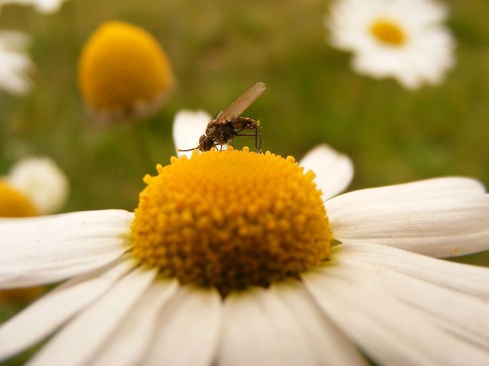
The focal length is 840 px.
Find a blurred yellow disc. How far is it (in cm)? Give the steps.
Location: (123, 72)
Endpoints: (114, 21), (131, 116)
Span in pixels = sqrt((131 - 114)^2 + (116 - 21)^2) = 97 px
Actual span: about 1.0 cm
Distance from the camera = focal length * actual span / span in pixels = 840 * 1.0 / 97 = 8.7 cm
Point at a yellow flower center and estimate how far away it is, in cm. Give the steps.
Location: (232, 220)
Endpoints: (133, 222), (327, 220)
Span in pixels = sqrt((327 - 133)^2 + (222 - 220)^2) = 194 px
Actual span: about 1.2 cm
Distance from the camera = focal length * actual span / span in pixels = 840 * 1.2 / 194 = 5.2 cm
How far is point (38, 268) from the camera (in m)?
0.05
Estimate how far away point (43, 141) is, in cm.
11.4
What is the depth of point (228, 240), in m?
0.05
